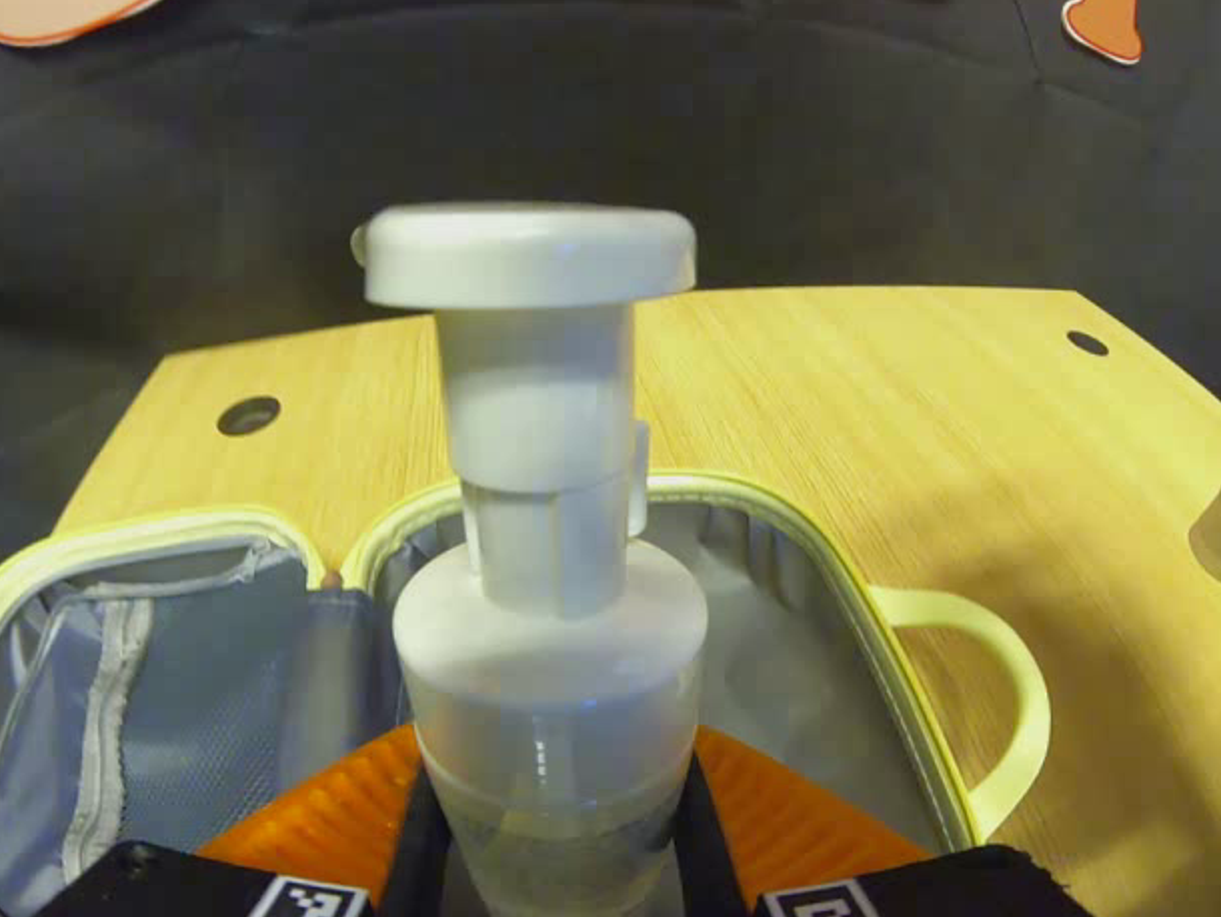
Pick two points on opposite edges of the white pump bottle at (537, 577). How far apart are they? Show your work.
True size ≈ 4.4 cm
Endpoints: (410, 582), (690, 573)
Apparent size = √((690 - 410)² + (582 - 573)²) = 280 px
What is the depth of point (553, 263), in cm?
6.0
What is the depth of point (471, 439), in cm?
7.5
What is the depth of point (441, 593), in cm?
9.2
